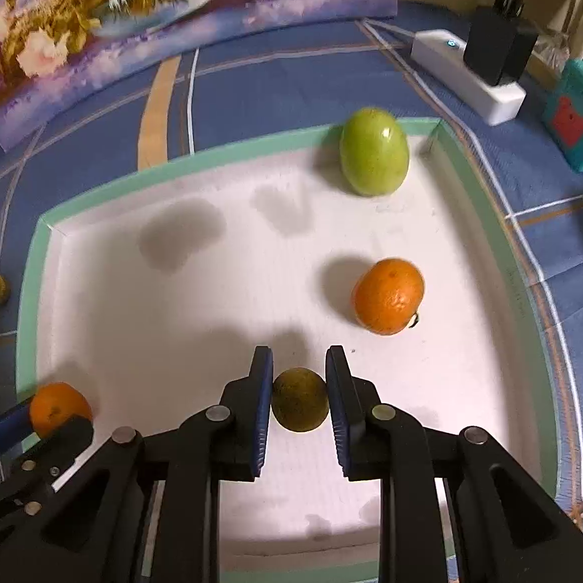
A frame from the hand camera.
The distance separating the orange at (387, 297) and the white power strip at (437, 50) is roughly 0.24 m.
